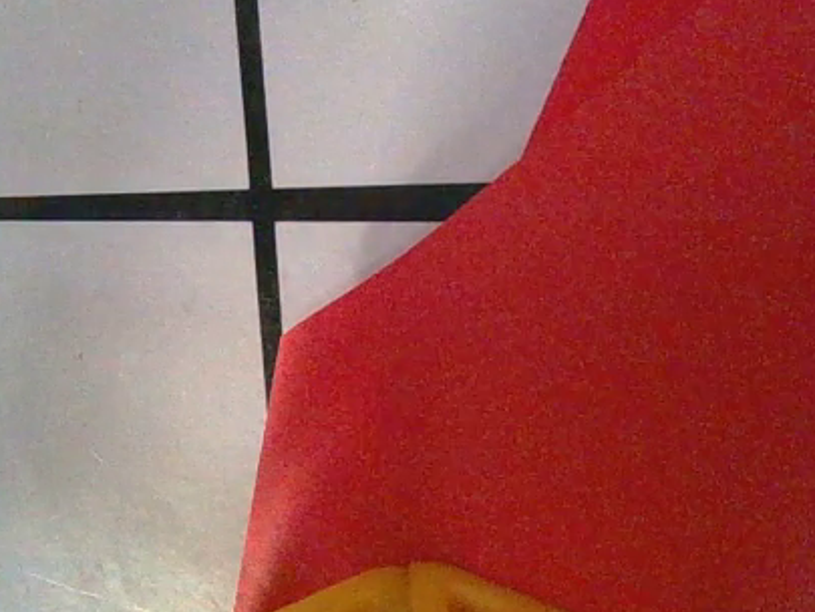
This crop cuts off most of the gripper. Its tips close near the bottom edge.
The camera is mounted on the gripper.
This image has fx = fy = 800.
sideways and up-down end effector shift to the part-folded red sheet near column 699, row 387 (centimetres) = 2.3 to the right and 3.8 up
